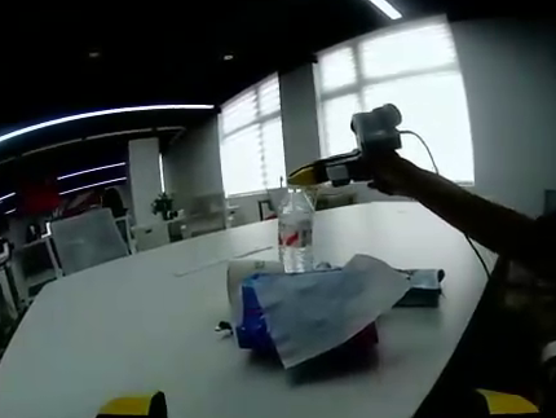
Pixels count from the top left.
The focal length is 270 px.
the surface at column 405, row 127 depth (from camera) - 2.48 m.
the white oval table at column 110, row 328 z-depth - 0.36 m.
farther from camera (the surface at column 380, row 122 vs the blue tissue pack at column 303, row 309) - The surface at column 380, row 122.
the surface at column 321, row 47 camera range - 3.12 m.
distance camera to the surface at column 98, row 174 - 4.96 m.
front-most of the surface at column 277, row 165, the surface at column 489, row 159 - The surface at column 489, row 159.
